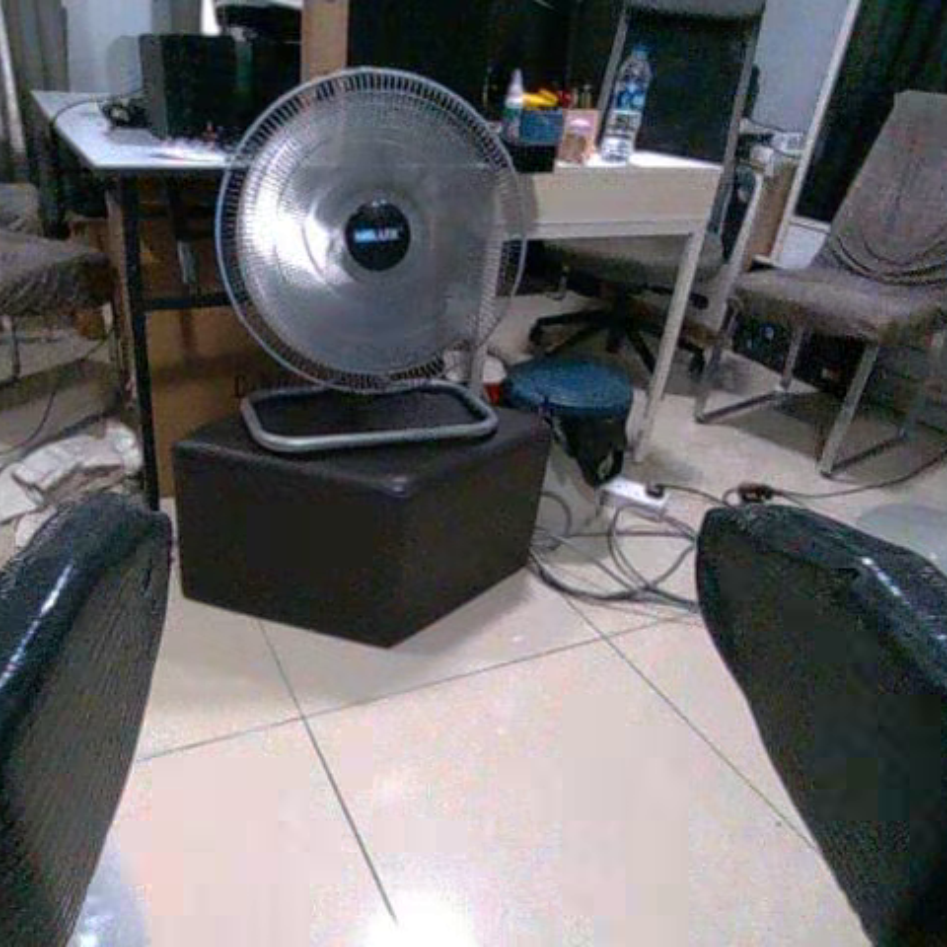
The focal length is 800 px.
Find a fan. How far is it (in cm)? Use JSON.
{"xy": [369, 231], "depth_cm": 108.8}
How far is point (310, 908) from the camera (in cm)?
88.5
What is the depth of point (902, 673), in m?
0.066
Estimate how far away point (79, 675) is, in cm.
7.0
